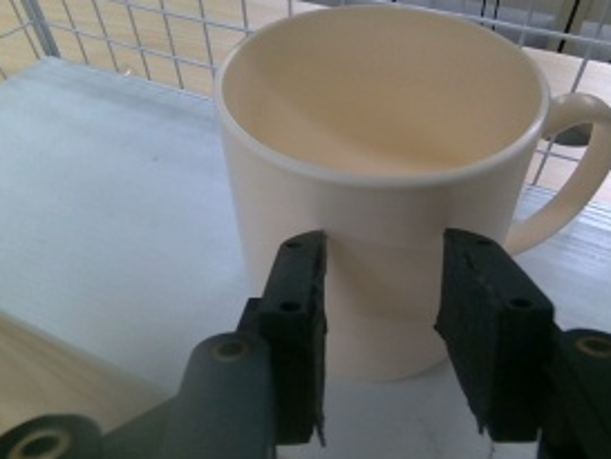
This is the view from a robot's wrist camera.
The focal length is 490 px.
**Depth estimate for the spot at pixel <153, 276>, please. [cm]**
Maybe 19.8 centimeters.

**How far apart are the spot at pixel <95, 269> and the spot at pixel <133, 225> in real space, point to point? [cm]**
approx 2.6 centimeters

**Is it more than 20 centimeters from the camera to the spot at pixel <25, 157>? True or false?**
true

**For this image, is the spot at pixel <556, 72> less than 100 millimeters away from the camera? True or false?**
false

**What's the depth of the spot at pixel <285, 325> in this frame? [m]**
Its depth is about 0.069 meters.

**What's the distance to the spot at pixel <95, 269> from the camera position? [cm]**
Somewhere near 20.2 centimeters.

